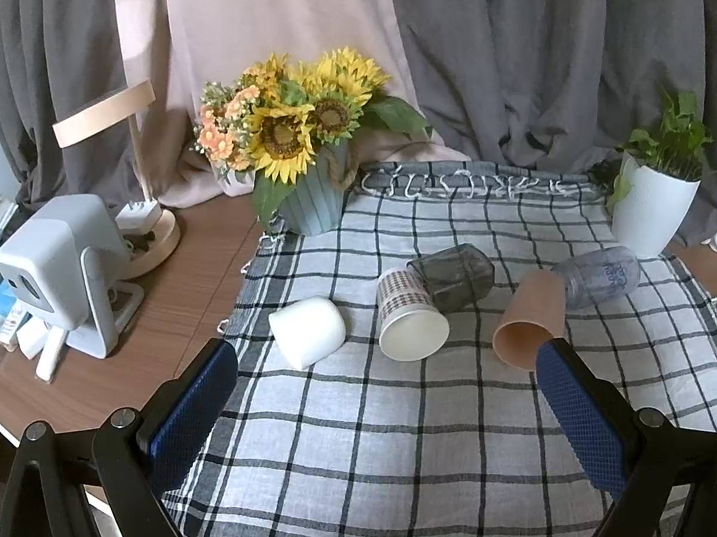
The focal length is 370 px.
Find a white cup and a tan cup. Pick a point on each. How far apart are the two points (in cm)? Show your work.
White cup: at (308, 330), depth ≈ 35.4 cm
Tan cup: at (527, 318), depth ≈ 32.8 cm
Gap in the image plane ≈ 21.6 cm
Depth gap = 35.4 - 32.8 = 2.6 cm
Straight-line distance = √(gap in the image plane² + depth gap²) = √(21.6² + 2.6²) = 21.8 cm
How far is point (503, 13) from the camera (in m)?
0.45
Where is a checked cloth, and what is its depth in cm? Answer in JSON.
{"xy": [391, 457], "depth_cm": 29.1}
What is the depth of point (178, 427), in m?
0.07
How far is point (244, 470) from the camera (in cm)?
27.4
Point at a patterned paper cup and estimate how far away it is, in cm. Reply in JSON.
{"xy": [408, 321], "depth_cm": 35.0}
